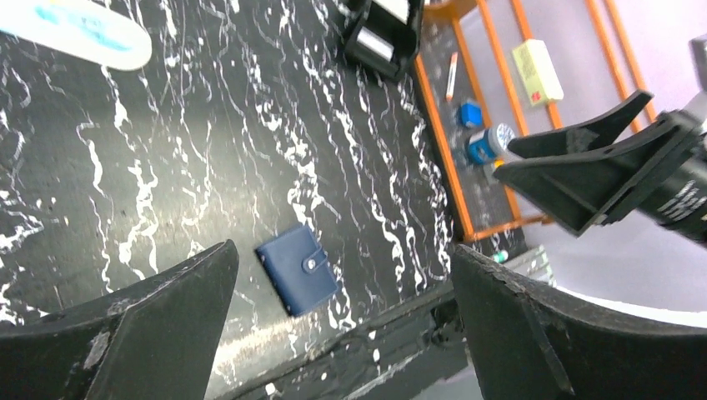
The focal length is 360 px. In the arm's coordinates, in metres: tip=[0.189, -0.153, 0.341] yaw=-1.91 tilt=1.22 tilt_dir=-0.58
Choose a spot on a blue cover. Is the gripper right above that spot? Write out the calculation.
Blue cover: at (293, 256)
Going straight down, the gripper lands at: (186, 283)
Gap right in the picture ~ 0.124 m
Gap up in the picture ~ 0.039 m
Picture right, in the arm's axes = (cos(yaw), sin(yaw)) = (cos(-1.91), sin(-1.91)) = (-0.333, -0.943)
Picture up, in the arm's axes = (-sin(yaw), cos(yaw)) = (0.943, -0.333)
Move = gap right * picture right + gap up * picture up = 0.124 * (-0.333, -0.943) + 0.039 * (0.943, -0.333) = (-0.005, -0.130) m
Goal = tip + move = (0.189, -0.153) + (-0.005, -0.130) = (0.184, -0.283) m
Length of the move = sqrt((-0.005)**2 + (-0.130)**2) = 0.130 m
Lined up (within 0.02 m)? 0.130 >= 0.02, so no
